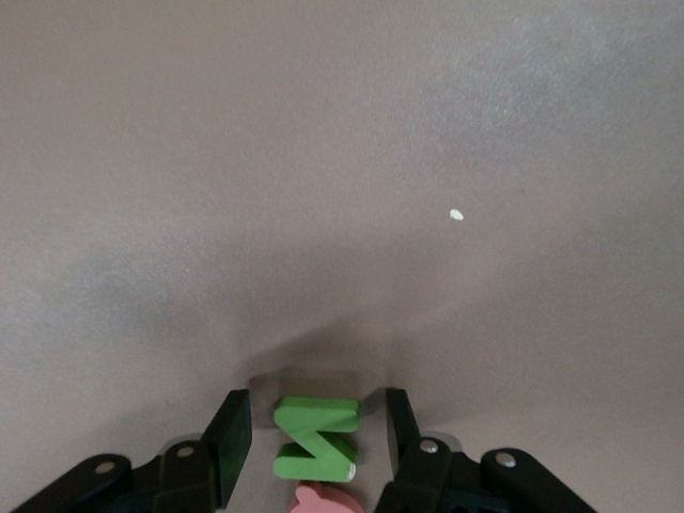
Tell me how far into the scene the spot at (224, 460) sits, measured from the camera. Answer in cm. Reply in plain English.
About 12.3 cm.
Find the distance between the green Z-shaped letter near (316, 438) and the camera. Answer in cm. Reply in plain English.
The depth is 15.3 cm.
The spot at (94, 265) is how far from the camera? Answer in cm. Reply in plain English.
About 15.5 cm from the camera.
